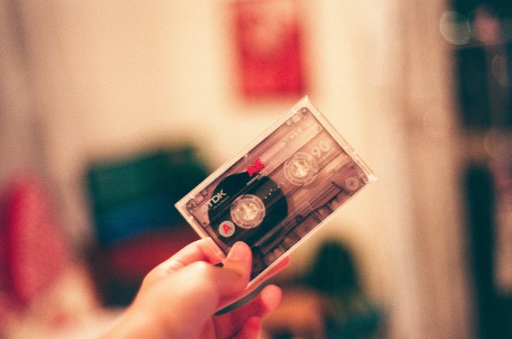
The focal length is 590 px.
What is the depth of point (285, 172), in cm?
36.8
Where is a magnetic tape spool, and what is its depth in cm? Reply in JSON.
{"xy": [246, 207], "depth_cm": 36.2}
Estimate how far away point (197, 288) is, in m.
0.317
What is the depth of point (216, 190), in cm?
36.3
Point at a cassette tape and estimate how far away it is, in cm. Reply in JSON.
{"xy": [277, 188], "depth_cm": 36.7}
